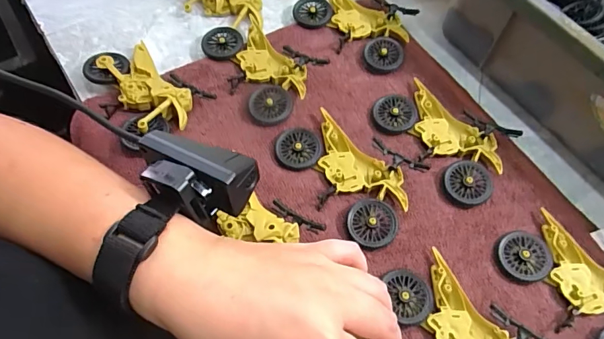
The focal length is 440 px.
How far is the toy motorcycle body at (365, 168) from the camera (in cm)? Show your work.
Endpoints: (320, 107), (407, 212)
Real size: about 10.8 cm
Size in pixels = sqrt((407 - 320)^2 + (212 - 107)^2) = 136 px
Depth = focal length * real size / size in pixels = 440 * 10.8 / 136 = 34.9 cm
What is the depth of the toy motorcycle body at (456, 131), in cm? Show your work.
Endpoints: (413, 77), (501, 174)
Real size: about 11.1 cm
Size in pixels = sqrt((501 - 413)^2 + (174 - 77)^2) = 131 px
Depth = focal length * real size / size in pixels = 440 * 11.1 / 131 = 37.3 cm
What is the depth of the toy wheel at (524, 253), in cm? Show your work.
Endpoints: (495, 258), (552, 258)
Real size: about 4.2 cm
Size in pixels = 552 - 495 = 57 px
Depth = focal length * real size / size in pixels = 440 * 4.2 / 57 = 32.4 cm
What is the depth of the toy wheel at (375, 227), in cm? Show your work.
Endpoints: (345, 223), (398, 223)
Real size: about 3.9 cm
Size in pixels = 398 - 345 = 53 px
Depth = focal length * real size / size in pixels = 440 * 3.9 / 53 = 32.4 cm
